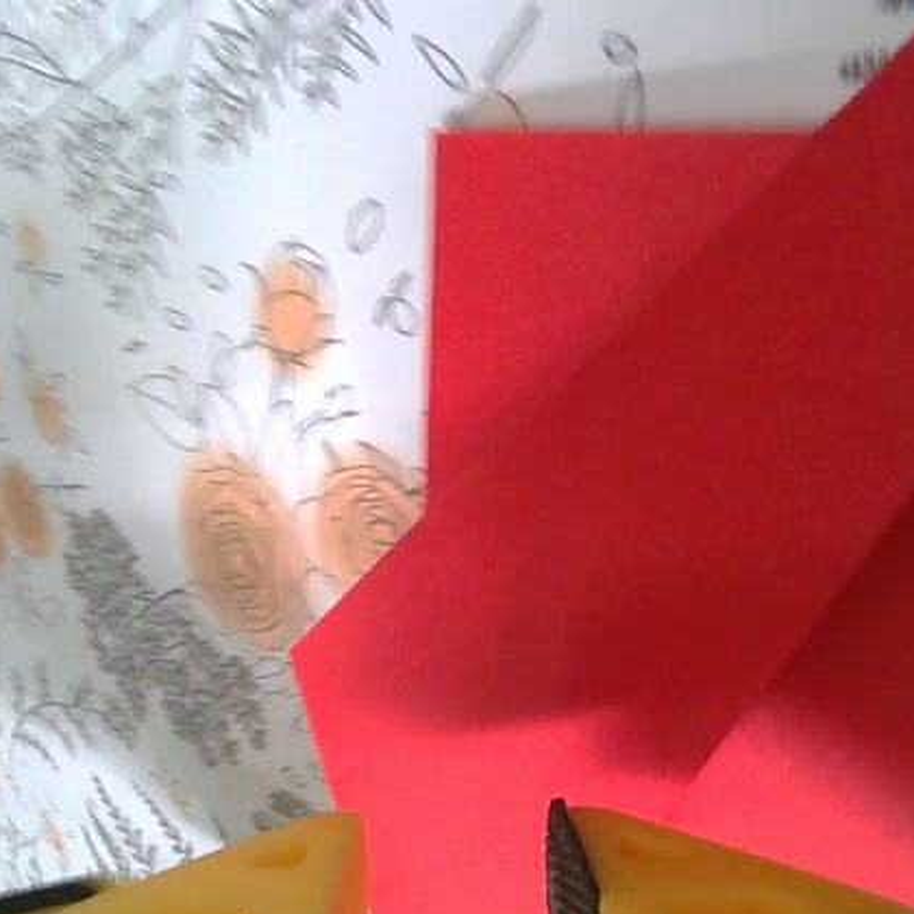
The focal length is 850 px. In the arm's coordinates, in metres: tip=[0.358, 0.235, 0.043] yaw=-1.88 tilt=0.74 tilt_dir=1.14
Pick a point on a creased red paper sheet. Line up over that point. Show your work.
Creased red paper sheet: pixel (616, 564)
Going straight down, the gripper lands at: (585, 747)
Gap right in the picture ≈ 0.003 m
Gap up in the picture ≈ 0.026 m
Picture right, in the arm's axes = (cos(yaw), sin(yaw)) = (cos(-1.88), sin(-1.88)) = (-0.304, -0.953)
Picture up, in the arm's axes = (-sin(yaw), cos(yaw)) = (0.953, -0.304)
Move = gap right · picture right + gap up · picture up = 0.003 · (-0.304, -0.953) + 0.026 · (0.953, -0.304) = (0.024, -0.011) m
Goal = tip + move = (0.358, 0.235) + (0.024, -0.011) = (0.382, 0.224) m
Distance to move = √(0.024² + (-0.011)²) = 0.026 m
Already lined up (within 0.02 m)? 0.026 ≥ 0.02, so no
